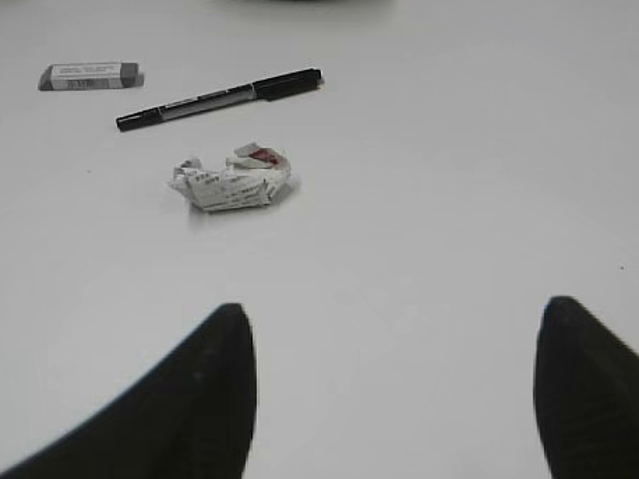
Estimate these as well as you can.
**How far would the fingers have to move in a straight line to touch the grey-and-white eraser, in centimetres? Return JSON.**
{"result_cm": 41.6}

